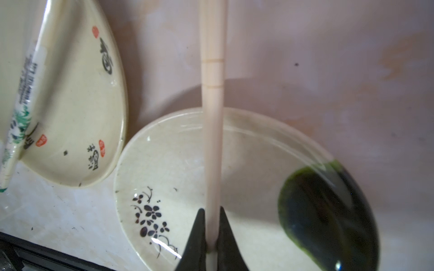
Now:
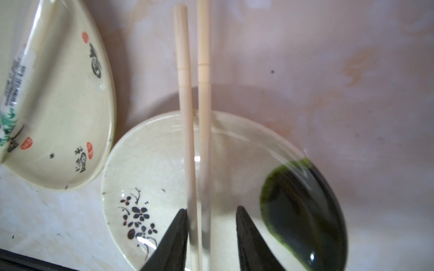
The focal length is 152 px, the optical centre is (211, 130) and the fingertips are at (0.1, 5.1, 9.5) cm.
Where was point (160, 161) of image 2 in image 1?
[172, 160]
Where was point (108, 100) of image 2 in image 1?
[120, 97]
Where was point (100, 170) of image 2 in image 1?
[112, 168]
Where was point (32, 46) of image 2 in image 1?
[43, 42]
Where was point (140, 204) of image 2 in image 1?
[152, 202]
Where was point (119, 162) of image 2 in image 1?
[131, 161]
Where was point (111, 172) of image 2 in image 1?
[123, 171]
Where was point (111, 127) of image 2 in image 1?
[123, 125]
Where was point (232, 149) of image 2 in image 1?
[249, 149]
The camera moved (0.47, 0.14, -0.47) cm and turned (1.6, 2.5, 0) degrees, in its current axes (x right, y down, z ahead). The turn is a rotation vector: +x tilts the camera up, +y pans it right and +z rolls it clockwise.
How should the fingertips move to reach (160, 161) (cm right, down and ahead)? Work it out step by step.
In image 1: (172, 160)
Lens distortion: small
With the camera's turn undone = (172, 160) rotated by (-1.6, -2.5, 0) degrees = (165, 165)
Parallax in x = 165 - 160 = 5 px, too small to triangulate
Estimated depth ~ 9.8 cm
Right of the camera = (x - centre x) * depth / focal length = (160 - 211) * 9.8 / 152 = -3.3 cm
Down from the camera = (y - centre y) * depth / focal length = (161 - 130) * 9.8 / 152 = 2.0 cm
From the fingertips = (right, down, depth) - fingertips = (-3.3, 2.0, 9.8) - (0.1, 5.1, 9.5) = (-3.4, -3.1, 0.3) cm
Would the fingertips close on that exact spot? no
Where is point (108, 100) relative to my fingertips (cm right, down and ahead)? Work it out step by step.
In image 1: (120, 97)
Lens distortion: small
With the camera's turn undone = (120, 97) rotated by (-1.6, -2.5, 0) degrees = (111, 101)
Parallax in x = 111 - 108 = 3 px, too small to triangulate
Estimated depth ~ 8.2 cm
Right of the camera = (x - centre x) * depth / focal length = (108 - 211) * 8.2 / 152 = -5.6 cm
Down from the camera = (y - centre y) * depth / focal length = (100 - 130) * 8.2 / 152 = -1.6 cm
From the fingertips = (right, down, depth) - fingertips = (-5.6, -1.6, 8.2) - (0.1, 5.1, 9.5) = (-5.7, -6.7, -1.3) cm
Would the fingertips close on that exact spot? no
